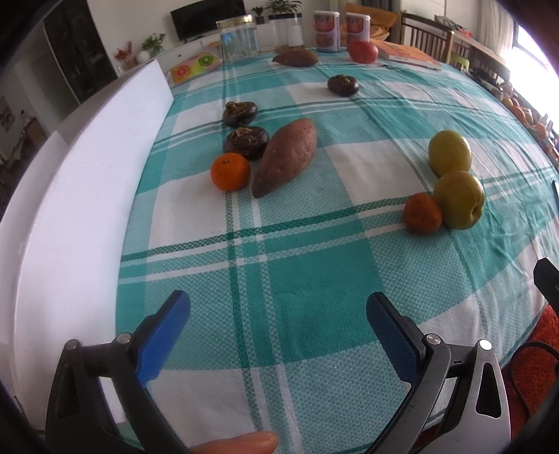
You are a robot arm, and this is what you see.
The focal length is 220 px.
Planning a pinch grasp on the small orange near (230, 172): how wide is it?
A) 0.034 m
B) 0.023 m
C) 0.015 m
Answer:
A) 0.034 m
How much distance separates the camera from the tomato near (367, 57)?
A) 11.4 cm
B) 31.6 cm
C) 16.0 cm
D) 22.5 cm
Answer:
B) 31.6 cm
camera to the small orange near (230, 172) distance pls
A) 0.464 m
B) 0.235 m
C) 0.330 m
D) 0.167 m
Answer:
D) 0.167 m
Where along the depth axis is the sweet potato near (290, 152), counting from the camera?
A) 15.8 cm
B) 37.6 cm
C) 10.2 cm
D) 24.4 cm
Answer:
A) 15.8 cm
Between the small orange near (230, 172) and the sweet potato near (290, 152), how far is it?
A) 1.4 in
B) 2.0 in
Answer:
B) 2.0 in
